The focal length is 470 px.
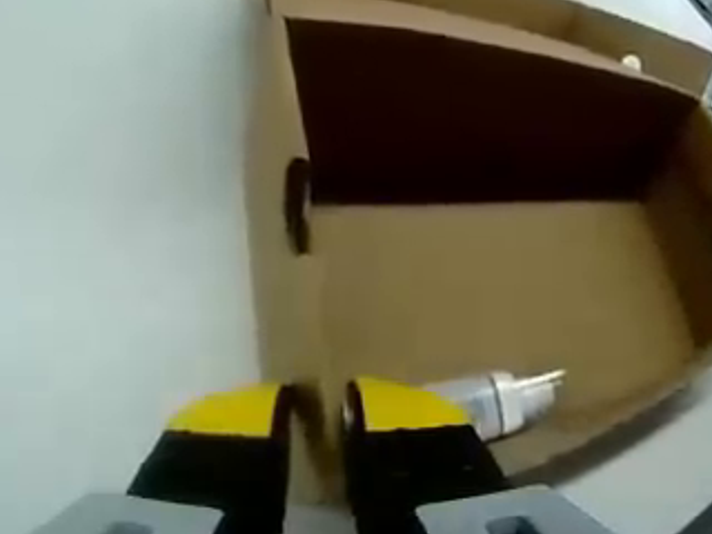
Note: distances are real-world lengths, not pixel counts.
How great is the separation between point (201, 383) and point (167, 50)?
0.613ft

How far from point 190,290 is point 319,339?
0.10 meters

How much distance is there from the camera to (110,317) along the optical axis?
17.3 cm

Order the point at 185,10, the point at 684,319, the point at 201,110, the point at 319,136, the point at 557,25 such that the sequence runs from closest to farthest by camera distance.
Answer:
the point at 319,136 → the point at 201,110 → the point at 185,10 → the point at 684,319 → the point at 557,25

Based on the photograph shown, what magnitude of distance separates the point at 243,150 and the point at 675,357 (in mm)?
298

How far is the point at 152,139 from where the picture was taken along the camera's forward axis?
210 mm

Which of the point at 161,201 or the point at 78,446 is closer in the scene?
the point at 78,446

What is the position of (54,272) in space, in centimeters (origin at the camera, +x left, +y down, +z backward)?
(12.6, 0.8, -17.0)

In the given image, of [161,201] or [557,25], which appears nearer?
[161,201]

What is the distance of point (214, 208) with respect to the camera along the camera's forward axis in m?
0.21

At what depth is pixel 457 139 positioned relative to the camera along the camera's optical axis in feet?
0.73

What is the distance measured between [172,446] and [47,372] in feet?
0.37

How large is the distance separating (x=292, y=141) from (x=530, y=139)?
0.526 ft

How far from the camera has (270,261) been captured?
159mm

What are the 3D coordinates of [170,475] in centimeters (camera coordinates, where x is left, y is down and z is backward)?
(3.1, 3.8, -7.2)

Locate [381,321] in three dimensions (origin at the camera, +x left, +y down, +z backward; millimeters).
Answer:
(-11, 24, -208)

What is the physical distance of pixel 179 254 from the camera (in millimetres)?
193

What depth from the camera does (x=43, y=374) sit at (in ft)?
0.50

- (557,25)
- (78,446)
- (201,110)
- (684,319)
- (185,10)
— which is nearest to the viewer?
(78,446)

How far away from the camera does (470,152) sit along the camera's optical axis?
23.5cm

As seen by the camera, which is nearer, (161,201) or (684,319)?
(161,201)

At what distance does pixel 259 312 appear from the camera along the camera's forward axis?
0.19 m

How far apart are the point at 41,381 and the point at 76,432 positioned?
0.03 metres
